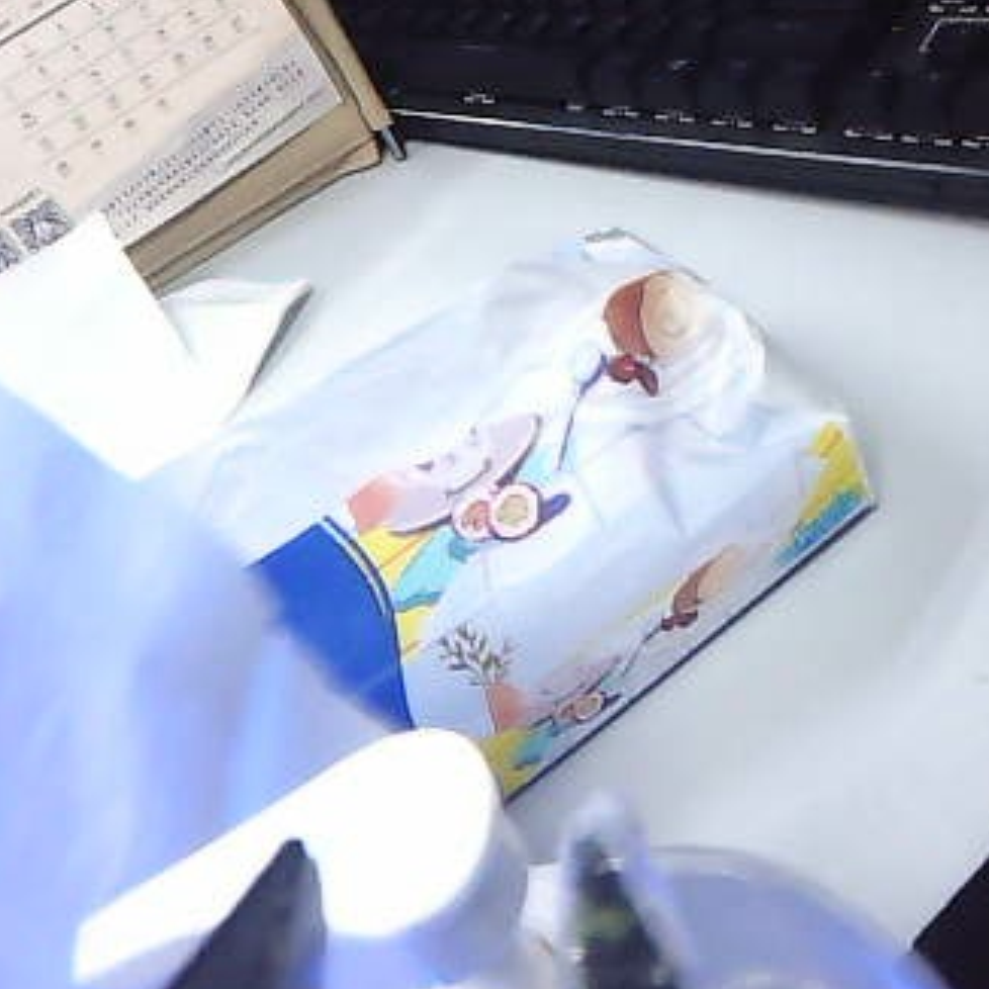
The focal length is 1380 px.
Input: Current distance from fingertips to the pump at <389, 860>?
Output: 3.0 centimetres
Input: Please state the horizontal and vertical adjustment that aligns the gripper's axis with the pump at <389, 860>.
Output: left 0.7 centimetres, then down 2.4 centimetres
